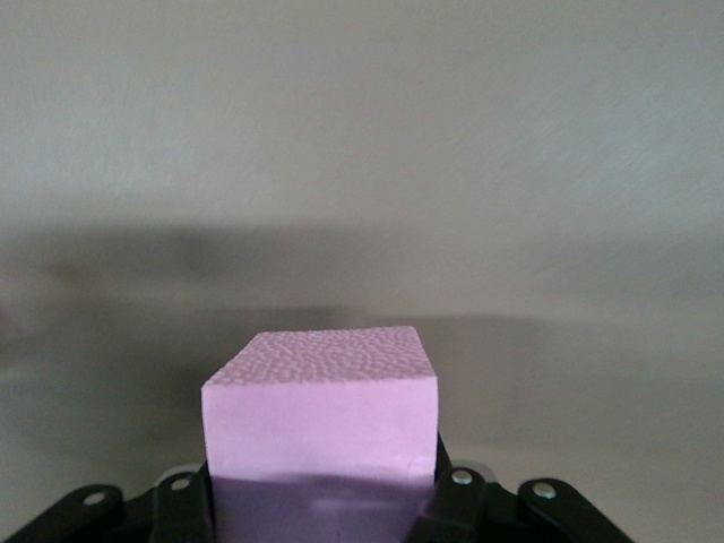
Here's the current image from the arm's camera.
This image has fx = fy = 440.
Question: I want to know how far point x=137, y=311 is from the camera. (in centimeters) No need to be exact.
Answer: about 25 cm

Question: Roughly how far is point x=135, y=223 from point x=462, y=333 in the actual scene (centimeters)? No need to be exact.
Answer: about 19 cm

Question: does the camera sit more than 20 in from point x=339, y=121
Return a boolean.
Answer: false

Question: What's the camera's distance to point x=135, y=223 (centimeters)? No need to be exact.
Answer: about 24 cm

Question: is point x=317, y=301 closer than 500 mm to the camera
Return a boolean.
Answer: true

